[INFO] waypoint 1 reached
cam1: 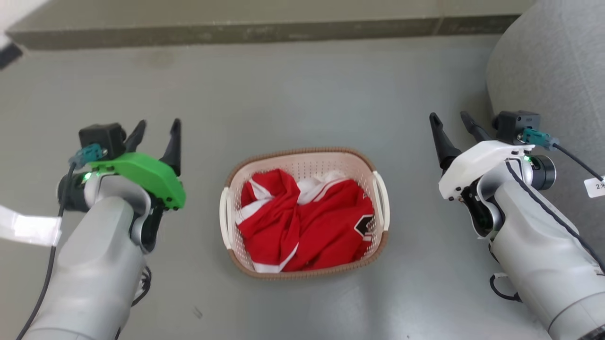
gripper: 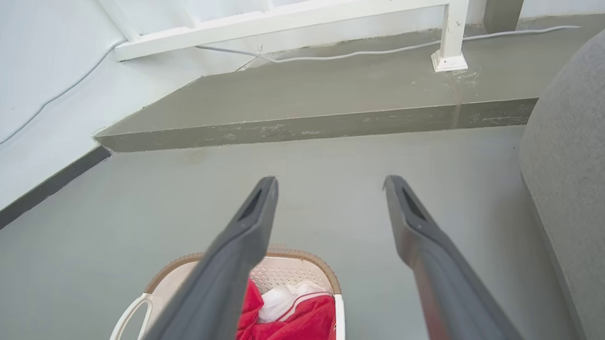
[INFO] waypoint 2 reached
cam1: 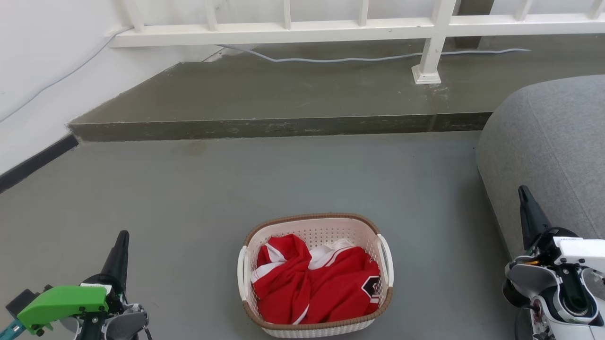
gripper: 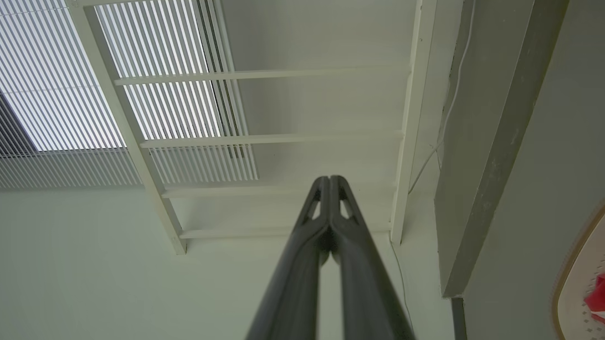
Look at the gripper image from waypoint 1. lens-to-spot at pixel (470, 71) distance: 23.3 in
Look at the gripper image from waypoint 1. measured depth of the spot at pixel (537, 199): 13.5 in
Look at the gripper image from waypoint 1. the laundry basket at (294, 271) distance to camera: 16.2 in
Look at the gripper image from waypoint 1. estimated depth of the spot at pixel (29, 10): 24.0 in
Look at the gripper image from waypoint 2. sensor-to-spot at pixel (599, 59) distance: 16.4 in
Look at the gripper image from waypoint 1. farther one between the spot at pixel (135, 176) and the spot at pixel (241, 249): the spot at pixel (135, 176)
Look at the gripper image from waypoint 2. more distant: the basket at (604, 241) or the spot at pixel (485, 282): the spot at pixel (485, 282)
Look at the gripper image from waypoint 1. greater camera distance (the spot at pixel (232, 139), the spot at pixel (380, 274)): the spot at pixel (232, 139)
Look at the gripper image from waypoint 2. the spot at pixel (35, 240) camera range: 48.6 in
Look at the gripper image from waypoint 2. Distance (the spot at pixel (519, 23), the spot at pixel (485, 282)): 29.3 in
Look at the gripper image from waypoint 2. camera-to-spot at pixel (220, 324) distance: 41.5 in
